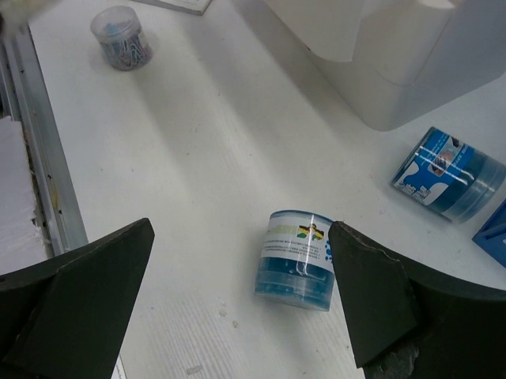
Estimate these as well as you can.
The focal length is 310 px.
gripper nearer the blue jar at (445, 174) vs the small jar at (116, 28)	blue jar
